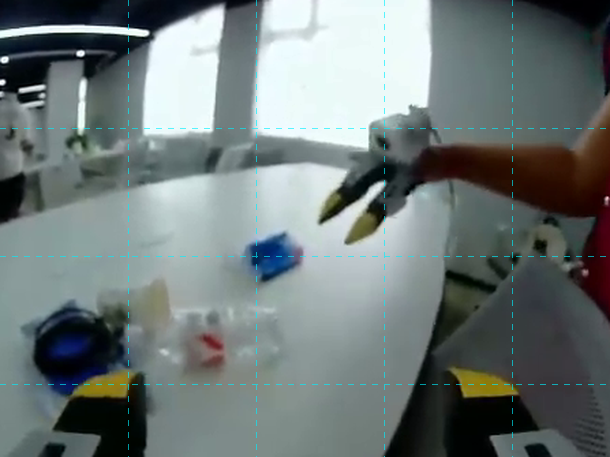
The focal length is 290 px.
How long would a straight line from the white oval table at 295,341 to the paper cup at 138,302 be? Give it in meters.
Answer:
0.198 m
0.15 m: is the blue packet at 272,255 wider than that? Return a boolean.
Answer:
false
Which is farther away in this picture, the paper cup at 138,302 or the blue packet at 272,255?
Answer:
the blue packet
